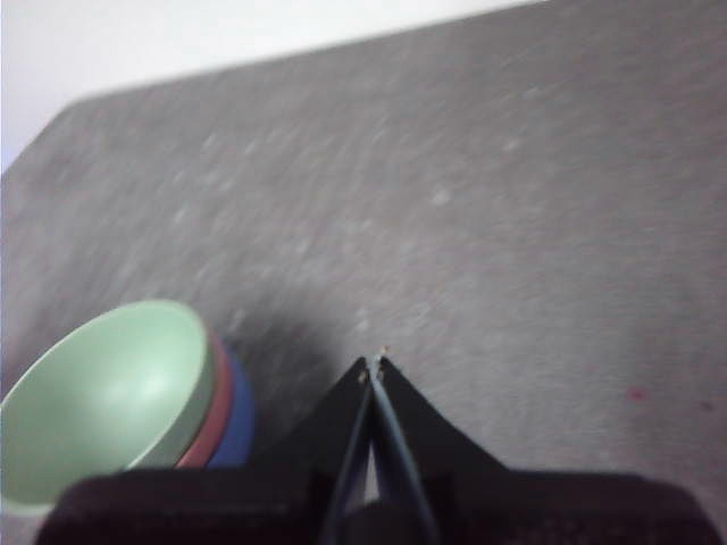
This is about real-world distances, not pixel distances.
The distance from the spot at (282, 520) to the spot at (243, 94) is 775 millimeters.
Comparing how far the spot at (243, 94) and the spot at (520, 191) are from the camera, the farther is the spot at (243, 94).
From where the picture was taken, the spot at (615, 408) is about 324 millimeters away.
